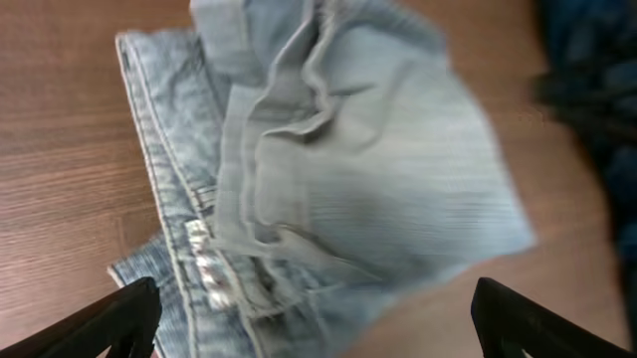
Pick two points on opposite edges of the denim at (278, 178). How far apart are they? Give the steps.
Actual size ≈ 25.1 cm
Edges: (149, 178), (509, 178)
Size in the image = 509 - 149 = 360 px
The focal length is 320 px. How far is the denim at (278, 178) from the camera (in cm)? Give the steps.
Distance = focal length × actual size / size in the image = 320 × 25.1 / 360 = 22.3 cm
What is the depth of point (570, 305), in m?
0.338
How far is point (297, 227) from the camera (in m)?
0.202
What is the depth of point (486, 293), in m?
0.088
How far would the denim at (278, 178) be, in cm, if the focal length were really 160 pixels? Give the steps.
Distance = focal length × actual size / size in the image = 160 × 25.1 / 360 = 11.2 cm
